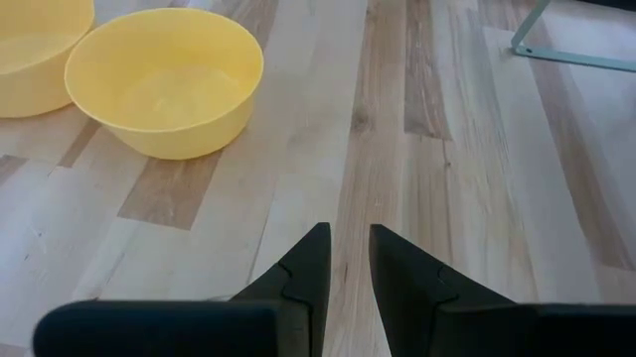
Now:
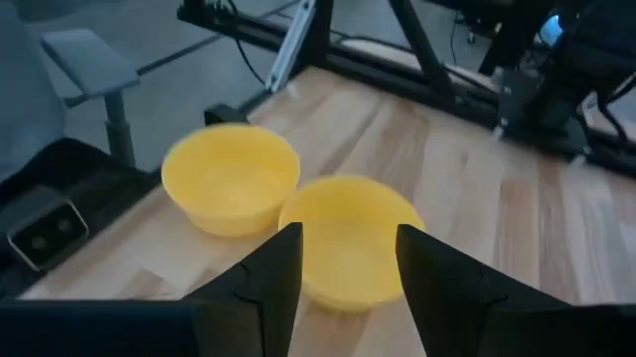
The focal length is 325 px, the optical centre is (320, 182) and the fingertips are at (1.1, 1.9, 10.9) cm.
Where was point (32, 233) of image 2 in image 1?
out of view
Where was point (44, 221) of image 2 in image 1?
out of view
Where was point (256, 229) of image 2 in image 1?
[57, 105]
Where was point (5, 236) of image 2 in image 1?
out of view
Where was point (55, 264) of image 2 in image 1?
out of view
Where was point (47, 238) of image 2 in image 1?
out of view
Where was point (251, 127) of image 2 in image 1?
out of view
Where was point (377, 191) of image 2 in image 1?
[199, 19]
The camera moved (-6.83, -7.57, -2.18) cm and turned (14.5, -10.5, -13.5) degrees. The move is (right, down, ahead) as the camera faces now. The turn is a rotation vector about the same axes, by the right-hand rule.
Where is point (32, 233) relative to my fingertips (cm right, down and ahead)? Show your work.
Match in image 1: out of view, so can't triangulate
Depth by eye: about 22.3 cm
Right of the camera: about -20.1 cm
Down from the camera: about 3.5 cm
Offset = (right, down, depth) - fingertips = (-20.1, 3.5, 22.3) - (1.1, 1.9, 10.9) = (-21.2, 1.6, 11.4) cm
Between the fingers? no
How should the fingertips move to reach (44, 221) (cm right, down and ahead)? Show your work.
Match in image 1: out of view, so can't triangulate
Depth by eye: about 22.7 cm
Right of the camera: about -19.6 cm
Down from the camera: about 2.8 cm
Offset = (right, down, depth) - fingertips = (-19.6, 2.8, 22.7) - (1.1, 1.9, 10.9) = (-20.7, 0.9, 11.8) cm
Between the fingers? no
